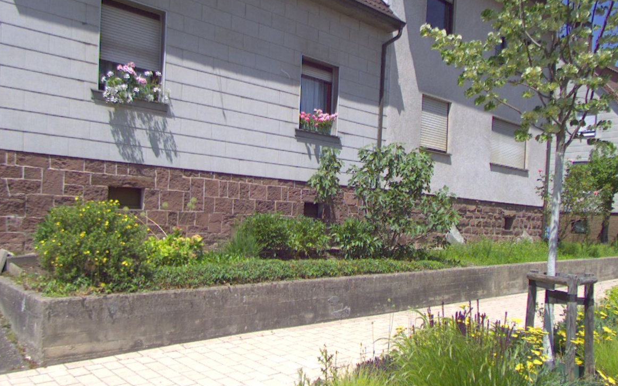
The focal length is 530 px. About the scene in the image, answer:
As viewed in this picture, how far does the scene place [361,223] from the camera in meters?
9.49

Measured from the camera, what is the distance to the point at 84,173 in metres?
7.39

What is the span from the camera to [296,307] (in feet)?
21.5

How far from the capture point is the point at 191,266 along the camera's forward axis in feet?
19.4

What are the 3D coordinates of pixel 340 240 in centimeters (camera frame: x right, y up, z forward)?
(55, -83, 948)

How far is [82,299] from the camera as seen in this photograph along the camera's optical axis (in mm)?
4696

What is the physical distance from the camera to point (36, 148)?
22.7 feet

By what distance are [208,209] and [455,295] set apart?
14.5 ft

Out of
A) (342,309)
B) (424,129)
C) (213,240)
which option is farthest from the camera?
(424,129)

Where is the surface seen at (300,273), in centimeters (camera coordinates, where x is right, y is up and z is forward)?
(-12, -102, 681)

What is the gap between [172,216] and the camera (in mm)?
8373

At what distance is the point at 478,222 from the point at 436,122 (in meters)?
3.16

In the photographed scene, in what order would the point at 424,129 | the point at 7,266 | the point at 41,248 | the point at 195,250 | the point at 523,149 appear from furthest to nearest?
the point at 523,149, the point at 424,129, the point at 195,250, the point at 7,266, the point at 41,248

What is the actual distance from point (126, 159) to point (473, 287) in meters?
6.26

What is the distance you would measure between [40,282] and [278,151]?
564 cm

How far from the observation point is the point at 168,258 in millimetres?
6385

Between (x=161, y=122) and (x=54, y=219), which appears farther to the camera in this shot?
(x=161, y=122)

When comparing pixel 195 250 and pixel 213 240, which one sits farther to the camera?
pixel 213 240

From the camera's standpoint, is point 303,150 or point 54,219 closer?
point 54,219

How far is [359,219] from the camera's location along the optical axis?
10038 mm

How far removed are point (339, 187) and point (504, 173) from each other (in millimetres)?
7883

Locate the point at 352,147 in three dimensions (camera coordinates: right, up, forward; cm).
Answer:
(92, 91, 1136)

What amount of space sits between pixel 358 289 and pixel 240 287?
2.06m
